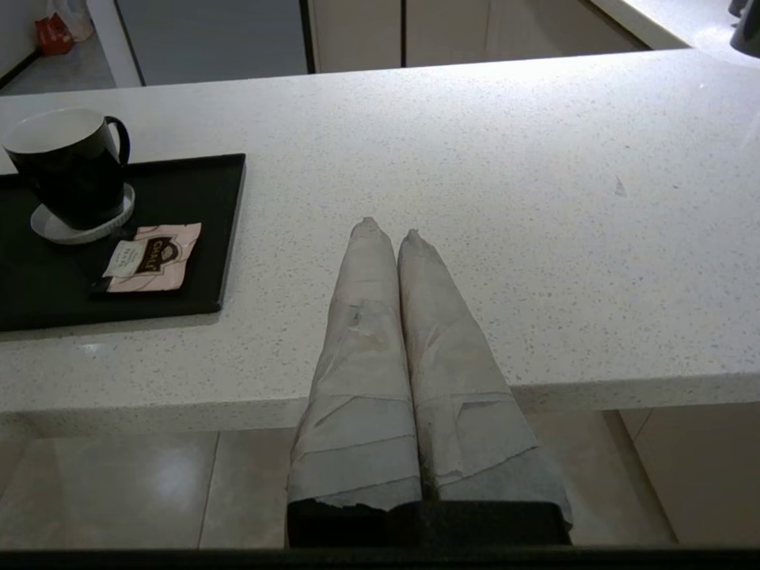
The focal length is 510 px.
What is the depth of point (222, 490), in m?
1.192
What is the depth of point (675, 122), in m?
0.605
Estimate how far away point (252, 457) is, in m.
1.239
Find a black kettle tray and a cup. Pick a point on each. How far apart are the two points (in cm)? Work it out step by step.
Black kettle tray: pixel (20, 286), depth ≈ 46.2 cm
Cup: pixel (58, 145), depth ≈ 44.6 cm
Difference across the image ≈ 13.2 cm
Depth difference = 46.2 − 44.6 = 1.6 cm
Distance = √(difference across the image² + depth difference²) = √(13.2² + 1.6²) = 13.3 cm
